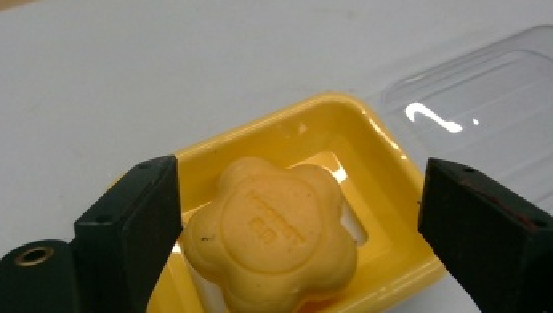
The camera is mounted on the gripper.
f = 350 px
- Of the two, the surface at <411, 304> and the surface at <423, 103>, which is closest to the camera? Tell me briefly.
- The surface at <411, 304> is nearer the lens.
- Figure out whether the surface at <456, 140> or the surface at <220, 272> is nearer the camera. Tell me briefly.
- The surface at <220, 272> sits closer.
- Does the surface at <282, 170> lie beyond 8 inches of the camera? Write 1 for yes and 0 for no.
- 0
- Camera-to-surface at <367, 233> range? Tell me briefly.
- Roughly 6.3 inches.
- Estimate the camera's range to the surface at <282, 231>. Tell me briefly.
- Approximately 4.8 inches.
- what is distance between the surface at <220, 272> and the surface at <456, 140>
Tell me briefly.
- 5.9 inches or so.
